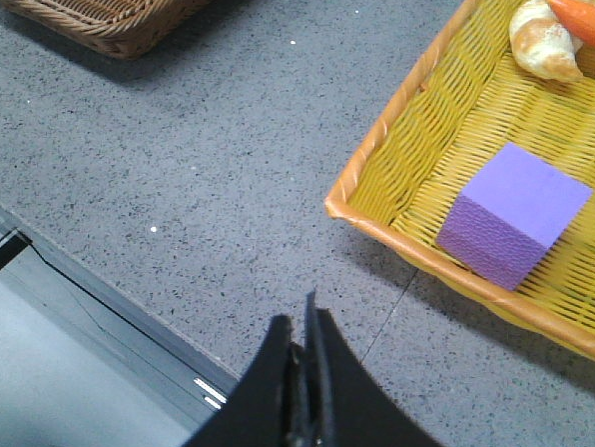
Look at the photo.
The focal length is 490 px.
1. From the camera's point of view, is the spot at pixel <205, 211> or the spot at pixel <544, 80> farther away?
the spot at pixel <544, 80>
2. Which would the camera see as farther away: the spot at pixel <135, 395> or the spot at pixel <103, 77>?
the spot at pixel <135, 395>
3. nearer the camera? the spot at pixel <54, 446> or the spot at pixel <307, 149>
the spot at pixel <307, 149>
